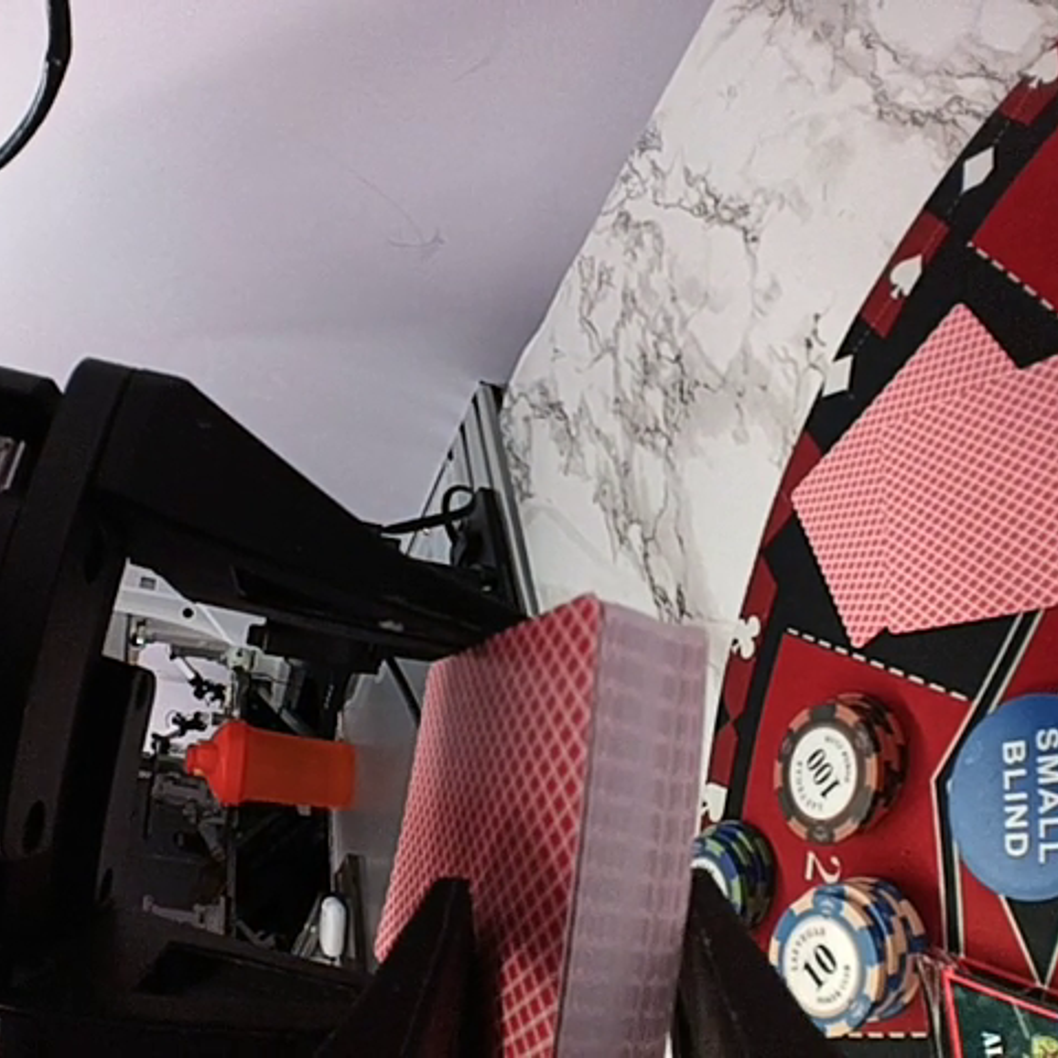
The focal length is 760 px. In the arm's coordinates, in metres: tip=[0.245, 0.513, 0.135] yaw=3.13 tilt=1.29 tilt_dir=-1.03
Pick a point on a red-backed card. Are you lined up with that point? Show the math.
Red-backed card: at (1032, 483)
Spot straight below the gripper: (1013, 861)
Gap right in the picture ≈ 0.027 m
Gap up in the picture ≈ 0.088 m
Picture right, in the arm's axes = (cos(yaw), sin(yaw)) = (cos(3.13), sin(3.13)) = (-1.000, 0.012)
Picture up, in the arm's axes = (-sin(yaw), cos(yaw)) = (-0.012, -1.000)
Move = gap right · picture right + gap up · picture up = 0.027 · (-1.000, 0.012) + 0.088 · (-0.012, -1.000) = (-0.028, -0.088) m
New position = tip + move = (0.245, 0.513) + (-0.028, -0.088) = (0.217, 0.425) m
Distance to move = √((-0.028)² + (-0.088)²) = 0.092 m
Lined up (within 0.02 m)? 0.092 ≥ 0.02, so no
